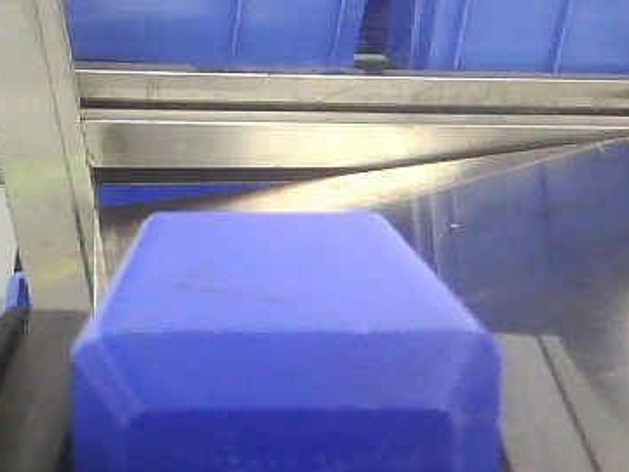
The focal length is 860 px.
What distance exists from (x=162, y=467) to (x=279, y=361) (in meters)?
0.013

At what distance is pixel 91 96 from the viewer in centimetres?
66.4

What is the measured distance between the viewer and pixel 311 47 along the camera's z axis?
0.781 meters

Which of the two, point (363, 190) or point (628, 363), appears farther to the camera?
point (363, 190)

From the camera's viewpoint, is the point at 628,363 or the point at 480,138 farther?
the point at 480,138

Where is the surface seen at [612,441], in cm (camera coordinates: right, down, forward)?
(2.9, 2.0, 8.8)

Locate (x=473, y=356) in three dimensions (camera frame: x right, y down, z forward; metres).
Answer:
(0.014, 0.011, 0.079)

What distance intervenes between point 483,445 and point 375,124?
2.115 ft

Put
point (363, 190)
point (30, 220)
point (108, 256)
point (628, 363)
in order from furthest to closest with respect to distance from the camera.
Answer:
point (363, 190) > point (30, 220) > point (108, 256) > point (628, 363)

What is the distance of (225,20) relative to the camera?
2.421ft

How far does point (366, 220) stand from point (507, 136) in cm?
66.5

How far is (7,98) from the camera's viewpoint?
59.8 cm

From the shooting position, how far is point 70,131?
620 millimetres

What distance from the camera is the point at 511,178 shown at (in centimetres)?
69.8

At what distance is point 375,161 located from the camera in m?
0.724

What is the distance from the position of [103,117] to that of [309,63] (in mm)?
222

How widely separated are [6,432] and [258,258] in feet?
0.101

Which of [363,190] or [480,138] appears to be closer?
[363,190]

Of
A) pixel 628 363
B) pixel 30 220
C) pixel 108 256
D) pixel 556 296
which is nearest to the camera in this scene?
pixel 628 363

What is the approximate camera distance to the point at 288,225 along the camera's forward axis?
0.350ft

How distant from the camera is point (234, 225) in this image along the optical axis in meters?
0.105

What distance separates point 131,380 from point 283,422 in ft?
0.044

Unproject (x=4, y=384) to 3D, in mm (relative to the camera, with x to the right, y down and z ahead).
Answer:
(-33, 16, 90)
